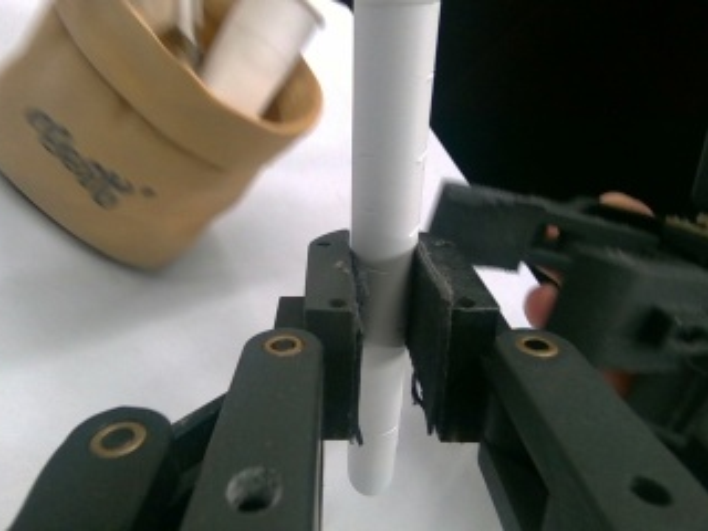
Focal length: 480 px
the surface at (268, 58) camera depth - 146 millimeters
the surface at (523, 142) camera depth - 1056 millimeters
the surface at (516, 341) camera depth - 74 millimeters
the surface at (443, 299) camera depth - 80 millimeters
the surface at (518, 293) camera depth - 424 millimeters
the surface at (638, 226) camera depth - 187 millimeters
